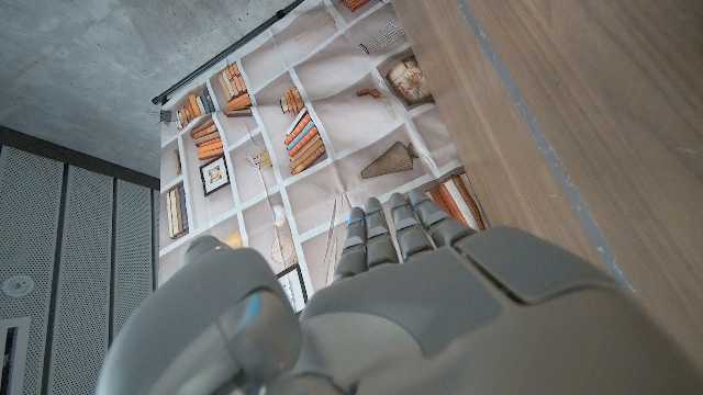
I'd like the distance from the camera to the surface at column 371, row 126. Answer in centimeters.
Approximately 61.5 centimeters.
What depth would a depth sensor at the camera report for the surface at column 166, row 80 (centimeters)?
About 103.5 centimeters.
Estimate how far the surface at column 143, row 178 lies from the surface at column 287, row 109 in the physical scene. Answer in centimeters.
The distance is about 137.0 centimeters.
